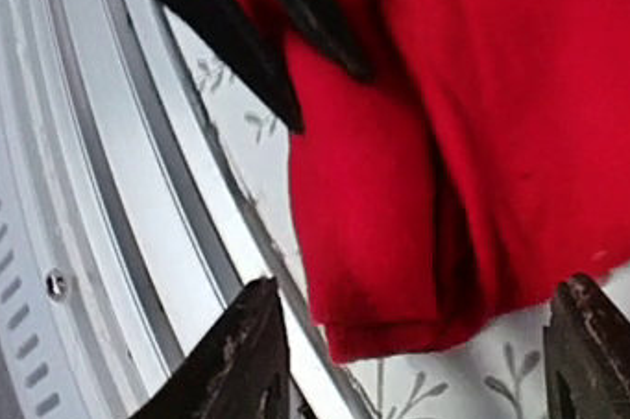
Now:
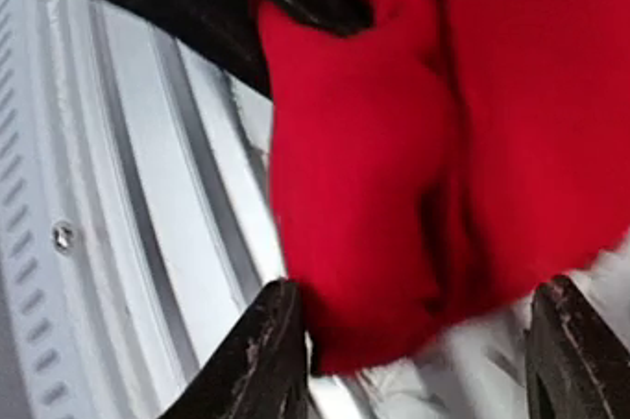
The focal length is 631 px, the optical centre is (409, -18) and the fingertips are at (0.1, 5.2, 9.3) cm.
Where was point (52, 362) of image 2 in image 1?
[54, 404]
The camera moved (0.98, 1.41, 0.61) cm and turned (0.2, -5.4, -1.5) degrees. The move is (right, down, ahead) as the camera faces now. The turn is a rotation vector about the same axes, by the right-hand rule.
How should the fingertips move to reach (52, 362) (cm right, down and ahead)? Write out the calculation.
Match in image 1: (54, 404)
Lens distortion: too large to triangulate
Estimated depth: about 15.4 cm
Right of the camera: about -11.4 cm
Down from the camera: about 12.2 cm
From the fingertips = (right, down, depth) - fingertips = (-11.4, 12.2, 15.4) - (0.1, 5.2, 9.3) = (-11.5, 7.0, 6.1) cm
Between the fingers? no
